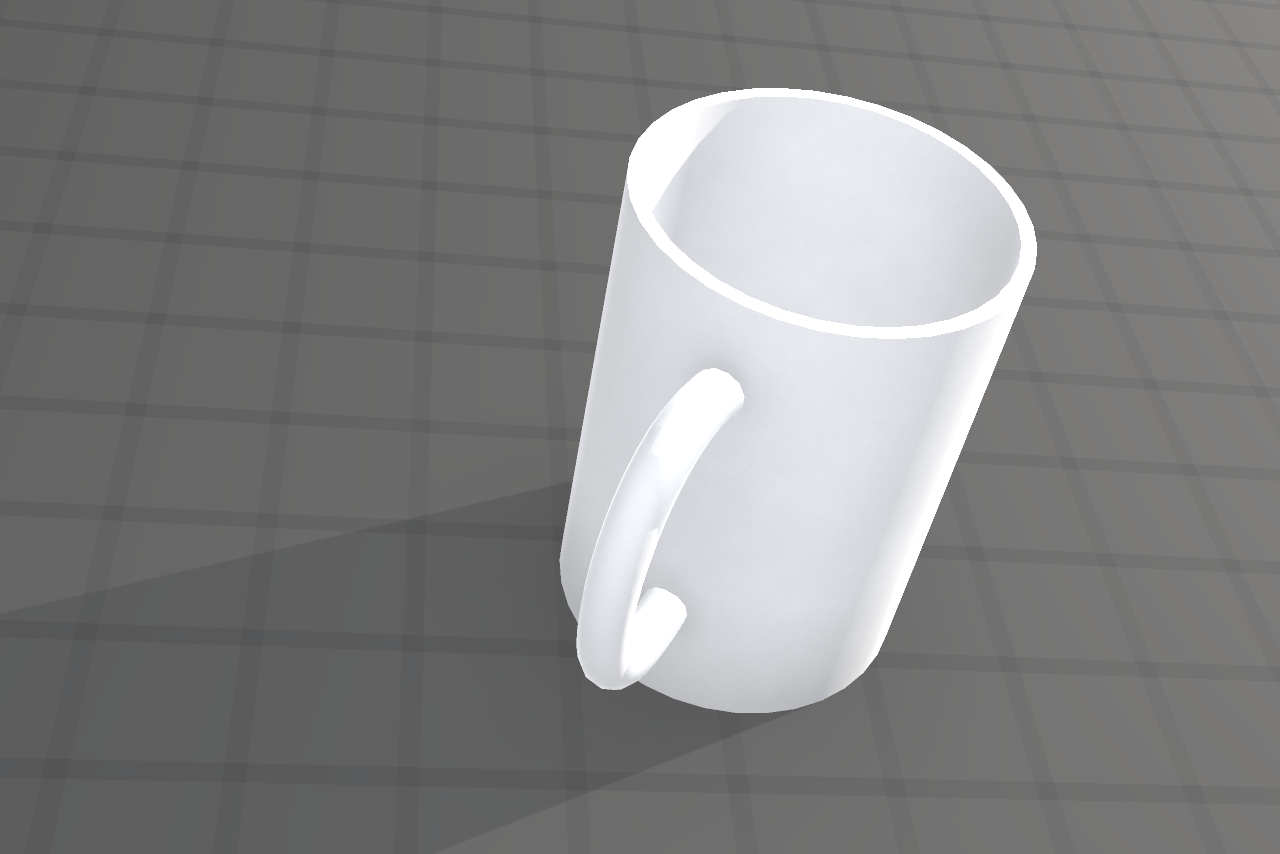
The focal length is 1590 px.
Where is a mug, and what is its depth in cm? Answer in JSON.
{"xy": [786, 391], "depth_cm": 28.0}
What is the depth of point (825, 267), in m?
0.352
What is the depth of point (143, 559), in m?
0.348
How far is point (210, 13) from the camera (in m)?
0.513
